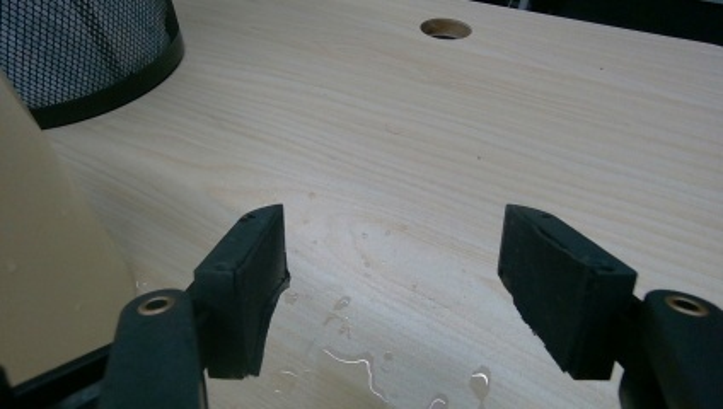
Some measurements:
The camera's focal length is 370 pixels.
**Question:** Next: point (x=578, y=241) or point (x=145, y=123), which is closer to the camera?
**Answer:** point (x=578, y=241)

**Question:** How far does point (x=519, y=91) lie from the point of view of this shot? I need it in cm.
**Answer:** 29.0 centimetres

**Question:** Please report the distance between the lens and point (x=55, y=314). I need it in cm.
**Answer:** 11.4 centimetres

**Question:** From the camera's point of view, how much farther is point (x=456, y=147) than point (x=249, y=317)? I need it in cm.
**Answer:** 17.0 centimetres

